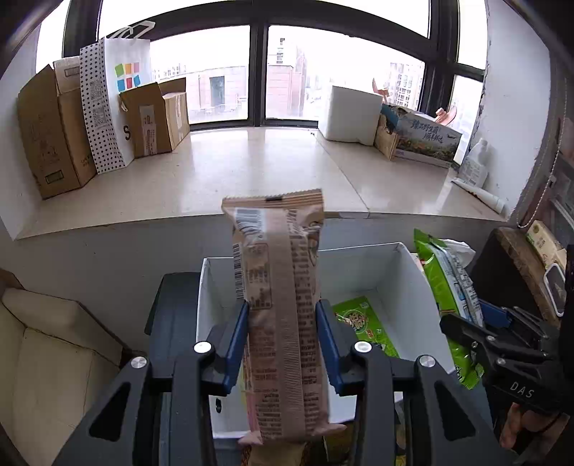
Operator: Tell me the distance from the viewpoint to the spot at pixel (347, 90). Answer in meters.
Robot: about 0.489 m
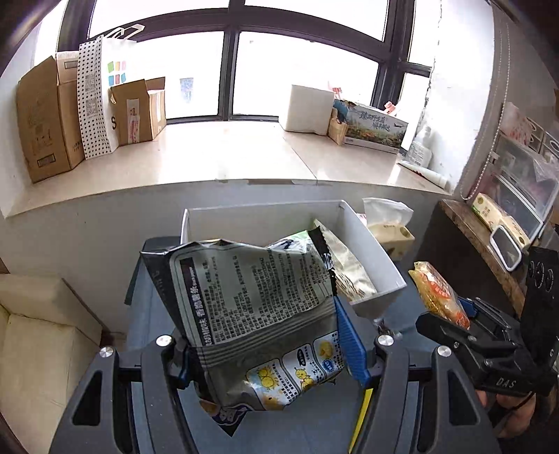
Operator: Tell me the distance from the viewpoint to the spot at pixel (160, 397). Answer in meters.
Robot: about 0.045 m
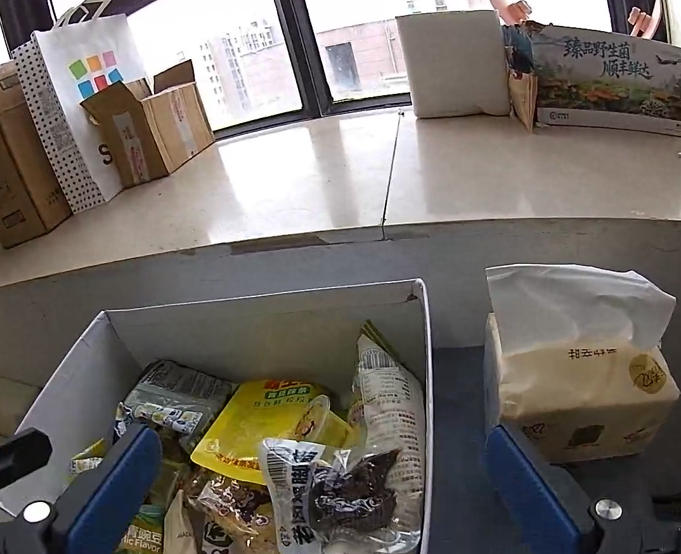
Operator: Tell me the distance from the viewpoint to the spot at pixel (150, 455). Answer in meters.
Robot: about 0.094 m
